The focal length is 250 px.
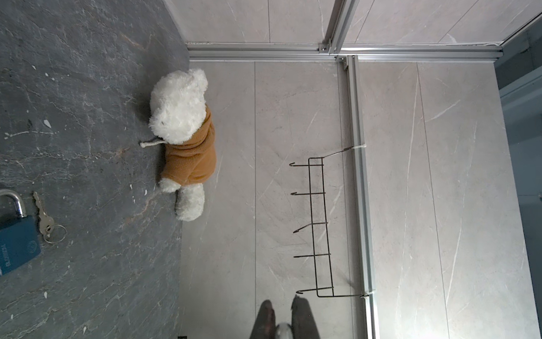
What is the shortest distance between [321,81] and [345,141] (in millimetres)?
186

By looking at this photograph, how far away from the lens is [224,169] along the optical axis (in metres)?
0.72

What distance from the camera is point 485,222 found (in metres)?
0.66

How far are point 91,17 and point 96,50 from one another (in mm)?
37

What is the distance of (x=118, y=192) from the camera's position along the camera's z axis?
384 millimetres

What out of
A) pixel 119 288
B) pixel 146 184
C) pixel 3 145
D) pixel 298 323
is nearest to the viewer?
pixel 298 323

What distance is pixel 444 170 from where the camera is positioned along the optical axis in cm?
68.7

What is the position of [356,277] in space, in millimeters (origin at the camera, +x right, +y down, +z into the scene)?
(230, 268, 643)

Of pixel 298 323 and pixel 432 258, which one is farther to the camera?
pixel 432 258

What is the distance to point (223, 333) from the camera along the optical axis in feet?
2.09

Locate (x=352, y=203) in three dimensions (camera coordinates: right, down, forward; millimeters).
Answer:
(229, 89, 680)

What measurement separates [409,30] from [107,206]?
0.80 m

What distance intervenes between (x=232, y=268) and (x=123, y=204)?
0.35m

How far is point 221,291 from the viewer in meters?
0.66

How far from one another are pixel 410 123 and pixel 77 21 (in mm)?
757

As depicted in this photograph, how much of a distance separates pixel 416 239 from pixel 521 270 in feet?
0.95

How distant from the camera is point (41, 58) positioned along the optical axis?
0.873 ft

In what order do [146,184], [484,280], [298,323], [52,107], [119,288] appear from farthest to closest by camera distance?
[484,280], [146,184], [119,288], [52,107], [298,323]

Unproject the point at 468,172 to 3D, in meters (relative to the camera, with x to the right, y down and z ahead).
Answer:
(0.570, 0.009, 0.683)

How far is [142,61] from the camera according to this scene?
0.46 meters

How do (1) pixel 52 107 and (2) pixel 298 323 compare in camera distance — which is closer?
(2) pixel 298 323

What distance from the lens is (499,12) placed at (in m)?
0.61

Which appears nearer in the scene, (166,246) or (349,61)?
(166,246)
